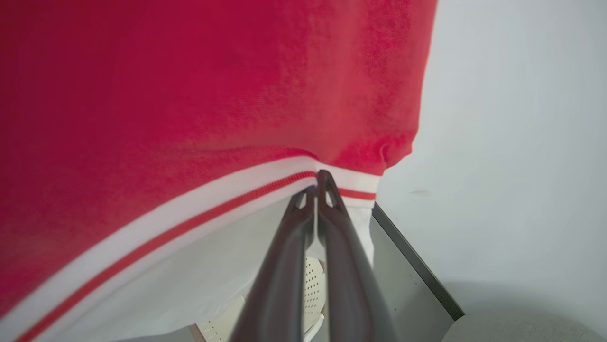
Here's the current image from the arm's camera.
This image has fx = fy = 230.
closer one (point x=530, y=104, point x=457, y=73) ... point x=530, y=104
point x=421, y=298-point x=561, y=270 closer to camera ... point x=561, y=270
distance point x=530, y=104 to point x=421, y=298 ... 49.5 cm
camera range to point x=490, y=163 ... 41.3 cm
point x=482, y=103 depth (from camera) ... 40.6 cm
